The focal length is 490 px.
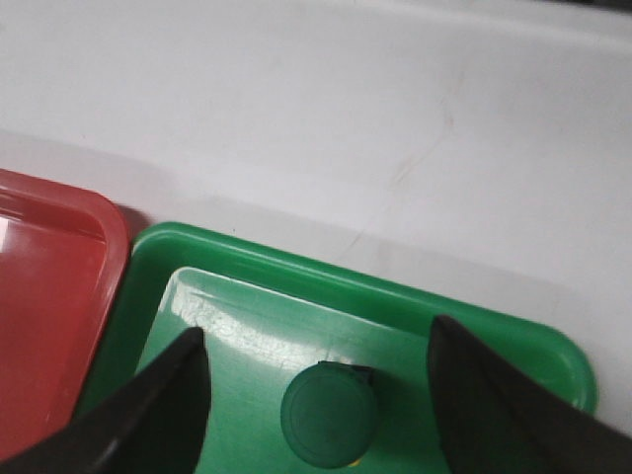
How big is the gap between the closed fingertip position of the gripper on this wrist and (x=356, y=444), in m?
0.08

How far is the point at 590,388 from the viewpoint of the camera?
22.2cm

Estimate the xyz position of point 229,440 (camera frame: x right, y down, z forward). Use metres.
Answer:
(-0.045, 0.116, 0.264)

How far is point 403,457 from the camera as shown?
250 mm

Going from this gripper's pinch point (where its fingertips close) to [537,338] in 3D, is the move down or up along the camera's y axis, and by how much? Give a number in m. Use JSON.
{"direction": "down", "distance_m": 0.021}

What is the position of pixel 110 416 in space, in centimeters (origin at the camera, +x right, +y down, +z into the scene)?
(-3.2, 3.0, 7.7)

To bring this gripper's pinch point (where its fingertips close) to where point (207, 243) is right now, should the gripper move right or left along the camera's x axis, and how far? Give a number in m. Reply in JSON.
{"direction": "left", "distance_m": 0.060}

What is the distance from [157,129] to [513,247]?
0.752ft

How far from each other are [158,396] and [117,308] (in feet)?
0.64

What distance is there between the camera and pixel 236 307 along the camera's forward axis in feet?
0.92

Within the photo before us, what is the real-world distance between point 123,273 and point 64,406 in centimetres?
7.1

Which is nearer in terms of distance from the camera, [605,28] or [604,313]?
[604,313]

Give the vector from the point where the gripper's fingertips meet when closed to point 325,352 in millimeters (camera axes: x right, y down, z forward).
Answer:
(4, 38, 151)

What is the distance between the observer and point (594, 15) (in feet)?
0.96

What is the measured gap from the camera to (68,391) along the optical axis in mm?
248

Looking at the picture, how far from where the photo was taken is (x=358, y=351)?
26.5 cm

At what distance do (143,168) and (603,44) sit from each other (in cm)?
28.8

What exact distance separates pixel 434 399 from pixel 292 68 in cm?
25.1

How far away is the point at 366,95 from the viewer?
11.89 inches

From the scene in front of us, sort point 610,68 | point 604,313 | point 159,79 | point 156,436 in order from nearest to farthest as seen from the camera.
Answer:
point 156,436, point 604,313, point 610,68, point 159,79

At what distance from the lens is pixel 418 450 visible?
249 millimetres

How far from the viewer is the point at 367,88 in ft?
0.99

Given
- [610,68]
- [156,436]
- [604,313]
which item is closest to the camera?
[156,436]

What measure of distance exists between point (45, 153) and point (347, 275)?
22.1 cm

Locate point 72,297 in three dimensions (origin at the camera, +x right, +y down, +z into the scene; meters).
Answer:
(-0.145, 0.044, 0.296)

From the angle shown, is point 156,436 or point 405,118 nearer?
point 156,436

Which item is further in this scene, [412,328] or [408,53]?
[408,53]
